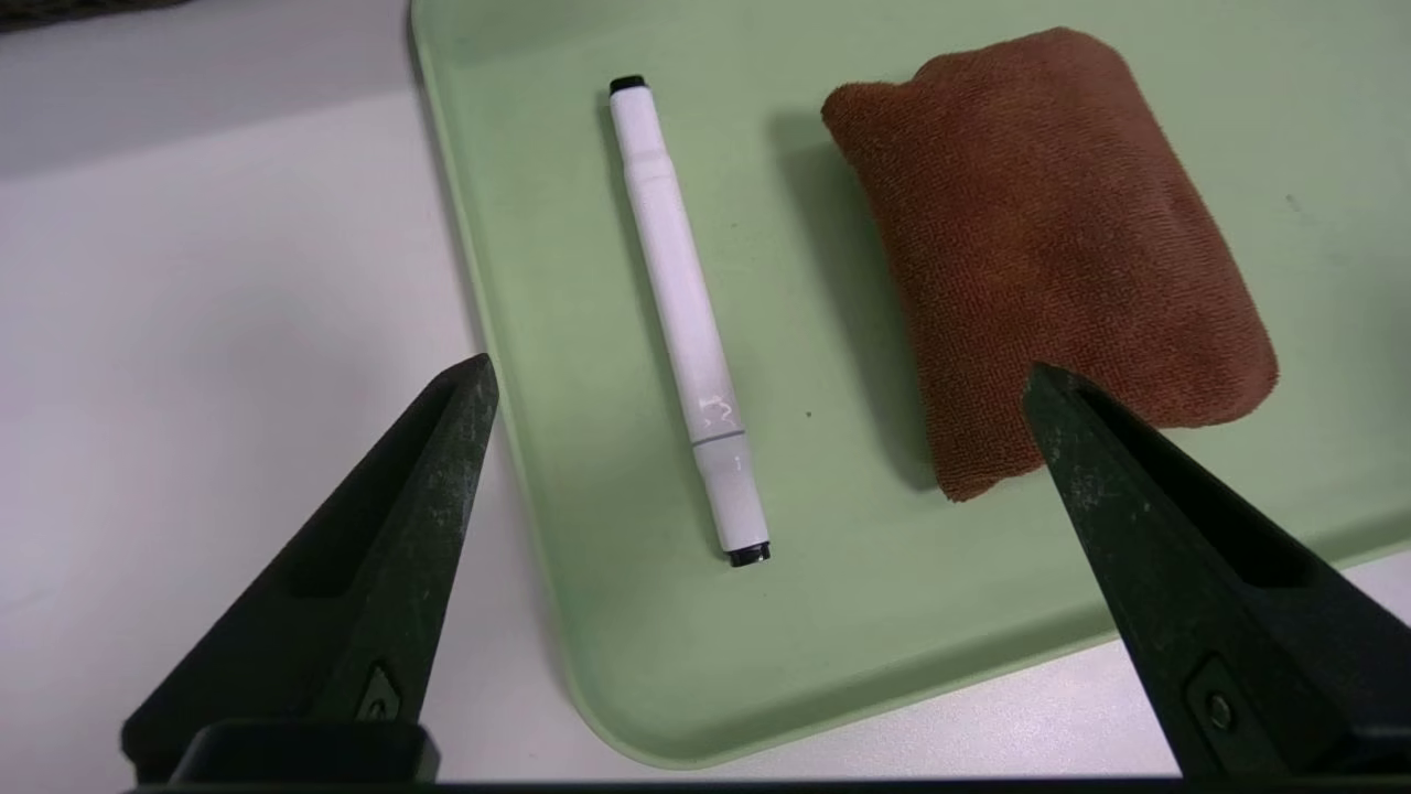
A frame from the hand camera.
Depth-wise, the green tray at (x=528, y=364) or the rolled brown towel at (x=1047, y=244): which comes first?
The rolled brown towel
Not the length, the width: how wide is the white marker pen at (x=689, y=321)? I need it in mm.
Approximately 16 millimetres
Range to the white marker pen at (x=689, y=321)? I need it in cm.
Approximately 20.6 centimetres
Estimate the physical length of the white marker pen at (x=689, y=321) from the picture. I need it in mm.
Approximately 150 millimetres
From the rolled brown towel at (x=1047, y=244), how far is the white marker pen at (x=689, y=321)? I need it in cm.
Approximately 9.7 centimetres
